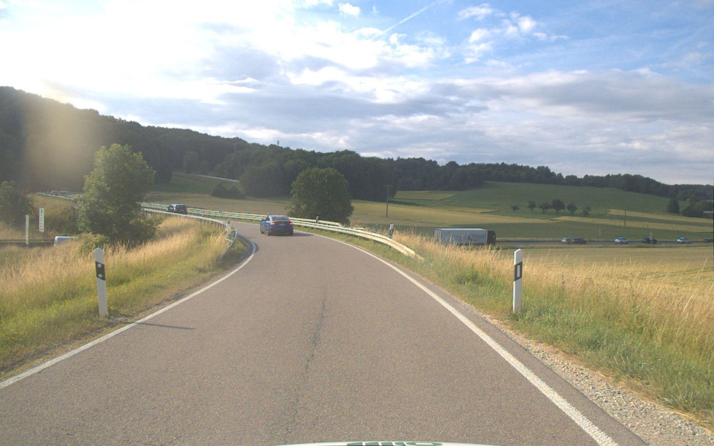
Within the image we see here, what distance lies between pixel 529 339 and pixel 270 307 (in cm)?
474

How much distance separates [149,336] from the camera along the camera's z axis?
26.5ft

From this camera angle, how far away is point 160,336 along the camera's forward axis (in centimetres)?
801

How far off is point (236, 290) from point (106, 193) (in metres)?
33.2

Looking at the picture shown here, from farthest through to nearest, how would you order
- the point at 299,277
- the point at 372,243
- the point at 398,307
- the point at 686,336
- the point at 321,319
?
the point at 372,243 → the point at 299,277 → the point at 398,307 → the point at 321,319 → the point at 686,336

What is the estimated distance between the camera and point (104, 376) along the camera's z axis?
598 centimetres

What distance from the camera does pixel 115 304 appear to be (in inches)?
407

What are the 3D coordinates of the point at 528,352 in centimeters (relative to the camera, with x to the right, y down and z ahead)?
(190, 146, 688)

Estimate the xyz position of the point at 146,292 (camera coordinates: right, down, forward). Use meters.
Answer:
(-4.38, 1.41, 12.15)

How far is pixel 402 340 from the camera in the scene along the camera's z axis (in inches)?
302

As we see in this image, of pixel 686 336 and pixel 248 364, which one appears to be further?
pixel 686 336

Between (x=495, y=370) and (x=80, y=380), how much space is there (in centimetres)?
408

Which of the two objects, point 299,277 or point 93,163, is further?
point 93,163

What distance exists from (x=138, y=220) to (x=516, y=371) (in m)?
42.3

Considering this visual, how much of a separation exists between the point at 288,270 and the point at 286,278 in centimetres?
232

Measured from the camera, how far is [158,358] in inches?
263

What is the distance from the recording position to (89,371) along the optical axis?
6.15 metres

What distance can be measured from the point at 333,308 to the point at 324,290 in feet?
8.49

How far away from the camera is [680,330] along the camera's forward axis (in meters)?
8.18

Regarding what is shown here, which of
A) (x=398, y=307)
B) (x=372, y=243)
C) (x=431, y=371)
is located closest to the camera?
(x=431, y=371)

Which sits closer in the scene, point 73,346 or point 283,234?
point 73,346

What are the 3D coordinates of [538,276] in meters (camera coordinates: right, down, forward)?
(3.85, 1.20, 13.16)

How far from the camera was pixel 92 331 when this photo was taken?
8.47m
